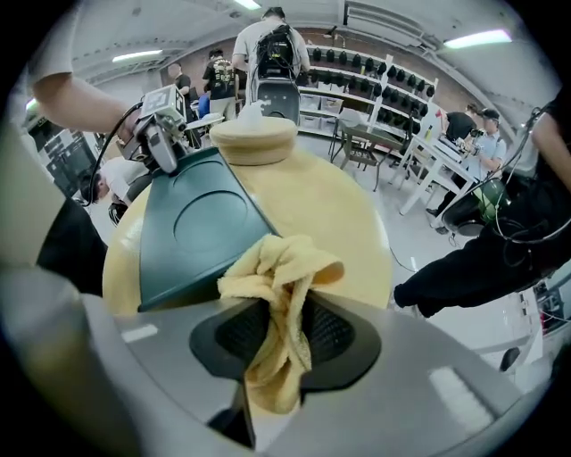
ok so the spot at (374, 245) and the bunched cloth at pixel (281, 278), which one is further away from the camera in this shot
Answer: the spot at (374, 245)
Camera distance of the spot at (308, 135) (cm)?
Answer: 274.0 cm
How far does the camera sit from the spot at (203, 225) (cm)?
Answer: 13.8 cm
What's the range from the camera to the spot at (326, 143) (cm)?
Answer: 251.0 cm
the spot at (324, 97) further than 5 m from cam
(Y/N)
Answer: N
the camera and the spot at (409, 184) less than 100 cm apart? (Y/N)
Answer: N
